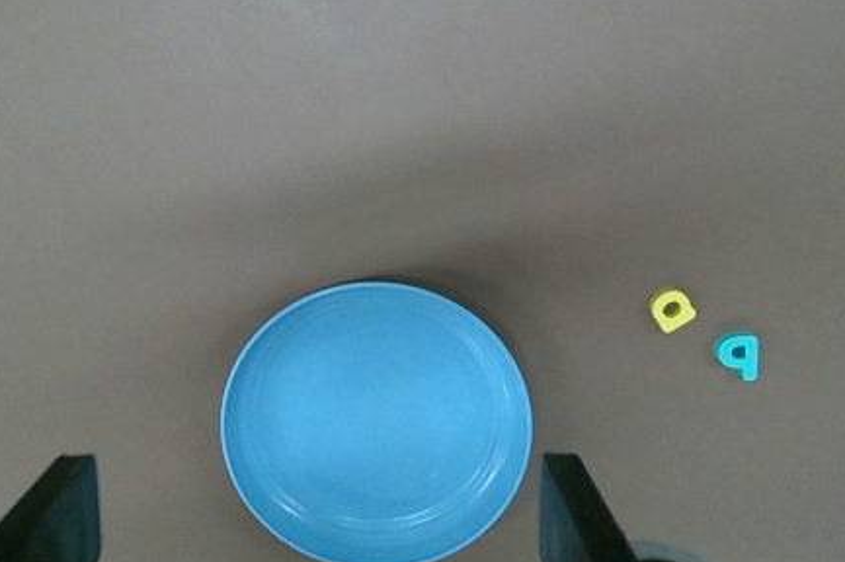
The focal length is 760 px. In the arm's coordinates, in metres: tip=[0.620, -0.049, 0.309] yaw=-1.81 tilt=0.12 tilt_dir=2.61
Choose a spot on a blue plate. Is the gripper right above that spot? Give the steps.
Blue plate: pixel (377, 410)
Spot straight below the gripper: (369, 184)
Gap right in the picture ~ 0.004 m
Gap up in the picture ~ -0.149 m
Picture right, in the arm's axes = (cos(yaw), sin(yaw)) = (cos(-1.81), sin(-1.81)) = (-0.237, -0.972)
Picture up, in the arm's axes = (-sin(yaw), cos(yaw)) = (0.972, -0.237)
Move = gap right * picture right + gap up * picture up = 0.004 * (-0.237, -0.972) + (-0.149) * (0.972, -0.237) = (-0.146, 0.031) m
Goal = tip + move = (0.620, -0.049) + (-0.146, 0.031) = (0.474, -0.018) m
Length of the move = sqrt((-0.146)**2 + 0.031**2) = 0.149 m
Lined up (within 0.02 m)? 0.149 >= 0.02, so no
